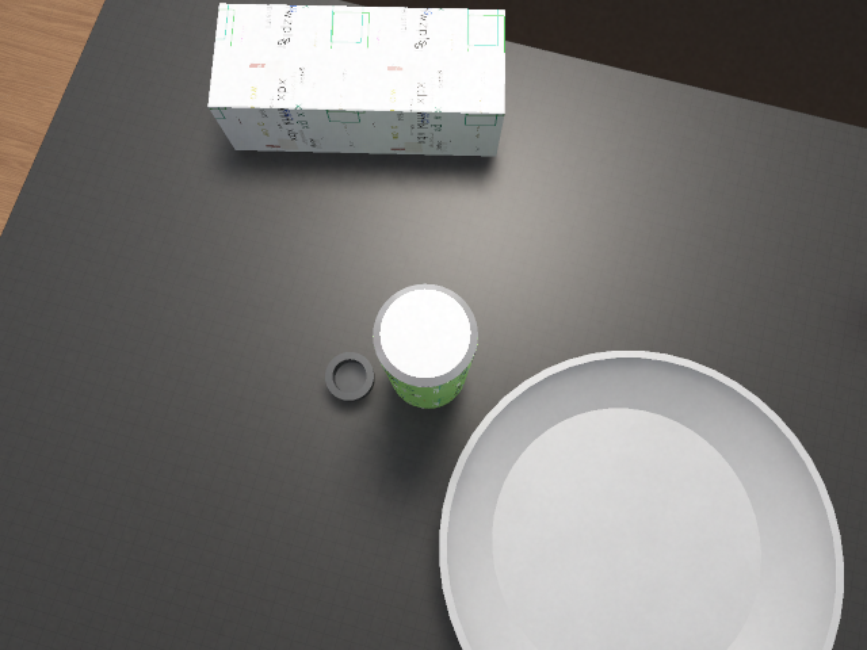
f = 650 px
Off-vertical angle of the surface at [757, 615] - 52°
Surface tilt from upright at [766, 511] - 51°
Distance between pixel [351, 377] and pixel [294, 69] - 21.1 cm
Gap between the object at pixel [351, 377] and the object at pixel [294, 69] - 15.4 cm
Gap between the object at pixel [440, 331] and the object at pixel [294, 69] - 13.7 cm
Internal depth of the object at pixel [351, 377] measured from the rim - 1.1 cm
